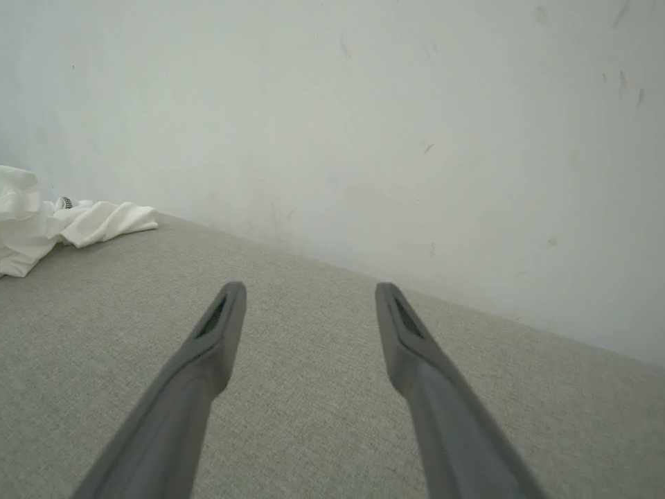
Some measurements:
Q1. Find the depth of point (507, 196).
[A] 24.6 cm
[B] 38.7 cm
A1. B

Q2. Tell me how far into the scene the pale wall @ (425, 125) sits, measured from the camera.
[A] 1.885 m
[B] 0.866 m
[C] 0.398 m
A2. C

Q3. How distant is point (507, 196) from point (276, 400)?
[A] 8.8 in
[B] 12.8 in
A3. B

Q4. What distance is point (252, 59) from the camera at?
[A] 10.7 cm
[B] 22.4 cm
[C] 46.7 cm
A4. C

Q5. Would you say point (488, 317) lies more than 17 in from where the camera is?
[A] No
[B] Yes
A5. A

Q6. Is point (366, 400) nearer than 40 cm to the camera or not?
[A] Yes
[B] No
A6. A

